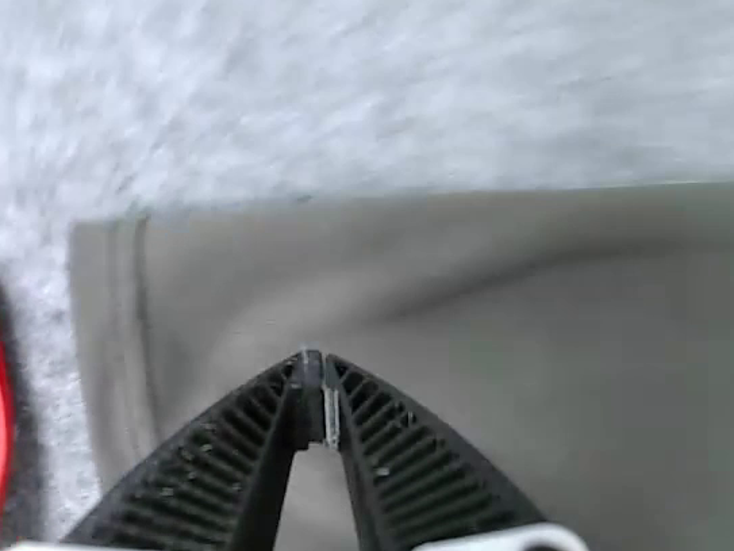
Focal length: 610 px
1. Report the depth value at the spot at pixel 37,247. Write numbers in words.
Nineteen centimetres.
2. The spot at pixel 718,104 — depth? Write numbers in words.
Twenty-one centimetres.
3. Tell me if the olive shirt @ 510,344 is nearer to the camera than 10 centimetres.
No.
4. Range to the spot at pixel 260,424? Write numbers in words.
Eleven centimetres.
